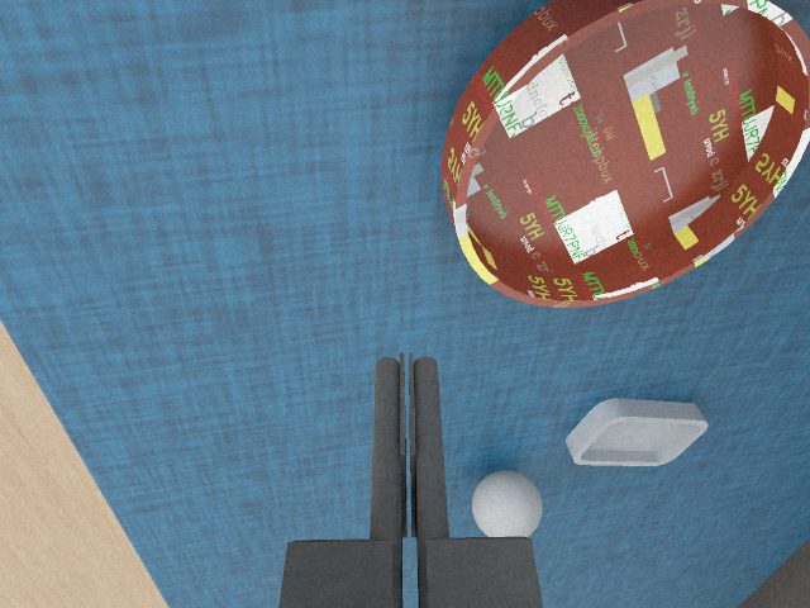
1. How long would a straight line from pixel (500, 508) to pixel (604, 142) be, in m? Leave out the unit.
0.233
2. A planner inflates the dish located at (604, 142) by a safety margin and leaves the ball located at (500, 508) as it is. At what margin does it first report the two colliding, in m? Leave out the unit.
0.157
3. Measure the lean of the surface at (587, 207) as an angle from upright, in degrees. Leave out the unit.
90
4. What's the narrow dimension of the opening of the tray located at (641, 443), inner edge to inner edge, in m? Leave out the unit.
0.041
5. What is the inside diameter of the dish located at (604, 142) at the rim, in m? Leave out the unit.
0.126
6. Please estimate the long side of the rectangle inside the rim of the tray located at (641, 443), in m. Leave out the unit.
0.071
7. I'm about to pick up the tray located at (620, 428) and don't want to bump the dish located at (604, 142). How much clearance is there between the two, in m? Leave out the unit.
0.117
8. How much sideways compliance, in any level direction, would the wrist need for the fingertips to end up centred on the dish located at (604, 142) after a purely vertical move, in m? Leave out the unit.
0.114
